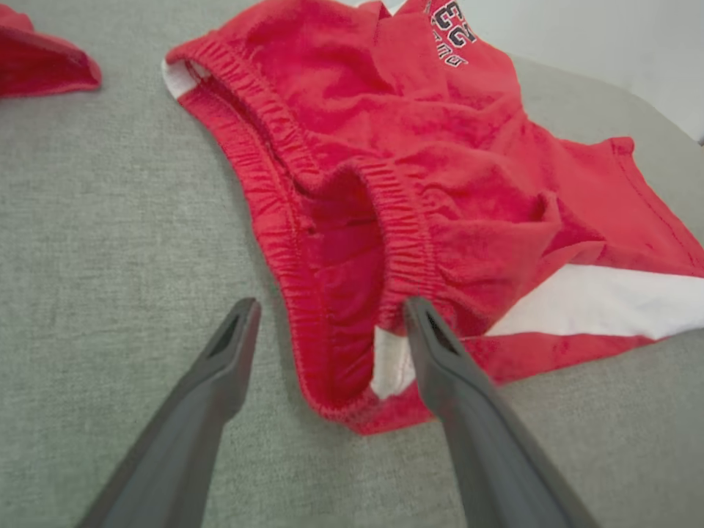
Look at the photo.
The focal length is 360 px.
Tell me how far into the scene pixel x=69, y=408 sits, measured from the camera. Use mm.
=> 91
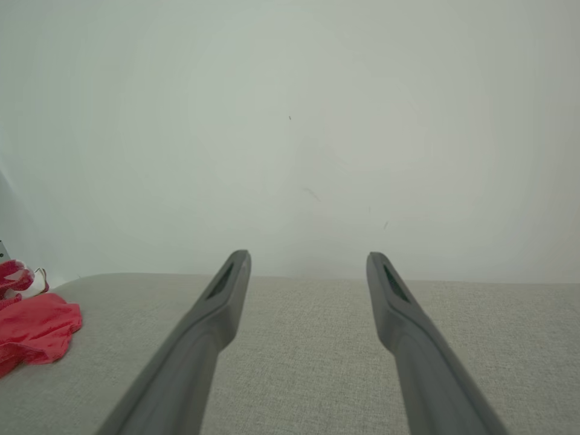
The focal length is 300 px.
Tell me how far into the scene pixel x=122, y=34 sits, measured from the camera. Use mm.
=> 700
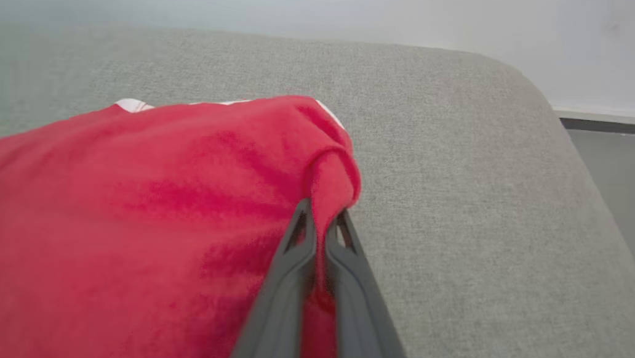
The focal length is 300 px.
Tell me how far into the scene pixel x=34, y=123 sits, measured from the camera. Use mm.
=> 179
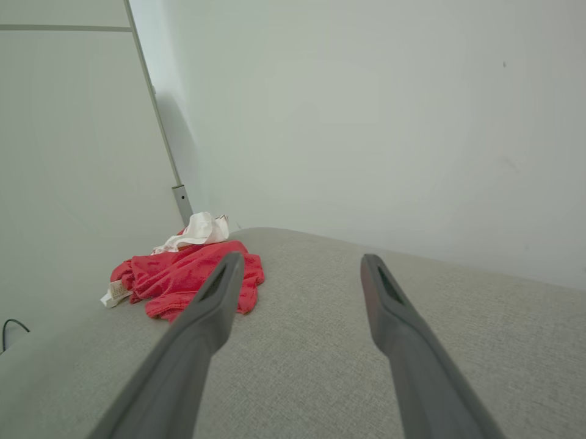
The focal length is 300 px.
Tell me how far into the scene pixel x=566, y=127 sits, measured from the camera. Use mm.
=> 424
